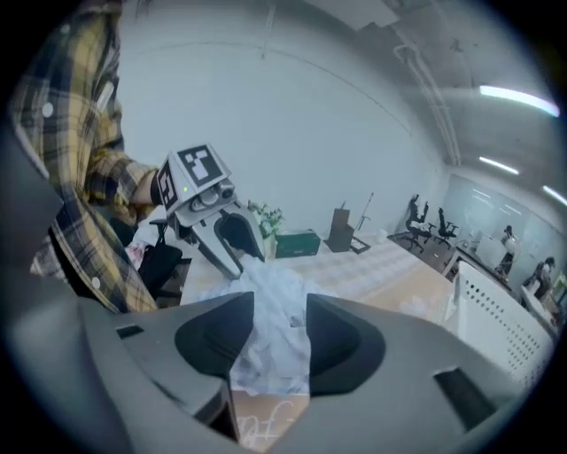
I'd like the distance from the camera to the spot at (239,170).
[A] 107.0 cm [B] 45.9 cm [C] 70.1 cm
[A] 107.0 cm
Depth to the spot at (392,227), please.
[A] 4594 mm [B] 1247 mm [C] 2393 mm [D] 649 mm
[C] 2393 mm
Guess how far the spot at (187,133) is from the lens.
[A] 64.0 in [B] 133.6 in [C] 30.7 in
[C] 30.7 in
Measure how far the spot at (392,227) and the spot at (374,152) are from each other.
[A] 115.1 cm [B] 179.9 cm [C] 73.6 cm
[B] 179.9 cm
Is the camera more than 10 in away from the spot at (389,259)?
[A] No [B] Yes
[B] Yes
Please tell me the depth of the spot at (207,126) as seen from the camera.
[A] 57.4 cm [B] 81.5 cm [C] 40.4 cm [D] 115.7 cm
[B] 81.5 cm
